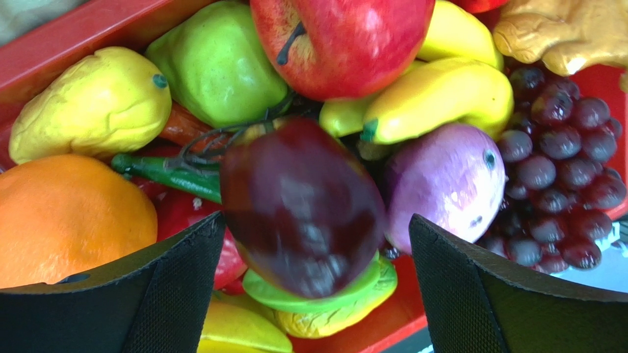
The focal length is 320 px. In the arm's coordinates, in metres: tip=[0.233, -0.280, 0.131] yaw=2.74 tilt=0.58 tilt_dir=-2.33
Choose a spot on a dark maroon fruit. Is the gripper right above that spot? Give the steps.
Dark maroon fruit: at (302, 213)
Going straight down, the gripper lands at: (316, 220)
Error right in the picture ≈ -0.010 m
Error up in the picture ≈ 0.013 m
Picture right, in the arm's axes = (cos(yaw), sin(yaw)) = (cos(2.74), sin(2.74)) = (-0.920, 0.391)
Picture up, in the arm's axes = (-sin(yaw), cos(yaw)) = (-0.391, -0.920)
Move = error right × picture right + error up × picture up = -0.010 × (-0.920, 0.391) + 0.013 × (-0.391, -0.920) = (0.004, -0.016) m
Target = tip + move = (0.233, -0.280) + (0.004, -0.016) = (0.237, -0.296) m
Distance to move = √(0.004² + (-0.016)²) = 0.016 m
Lined up (within 0.02 m)? 0.016 < 0.02, so yes
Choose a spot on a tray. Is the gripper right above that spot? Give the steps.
Tray: at (74, 33)
Going straight down, the gripper lands at: (316, 220)
Error right in the picture ≈ -0.099 m
Error up in the picture ≈ 0.081 m
Picture right, in the arm's axes = (cos(yaw), sin(yaw)) = (cos(2.74), sin(2.74)) = (-0.920, 0.391)
Picture up, in the arm's axes = (-sin(yaw), cos(yaw)) = (-0.391, -0.920)
Move = error right × picture right + error up × picture up = -0.099 × (-0.920, 0.391) + 0.081 × (-0.391, -0.920) = (0.059, -0.113) m
Target = tip + move = (0.233, -0.280) + (0.059, -0.113) = (0.292, -0.393) m
Distance to move = √(0.059² + (-0.113)²) = 0.127 m
Lined up (within 0.02 m)? 0.127 ≥ 0.02, so no
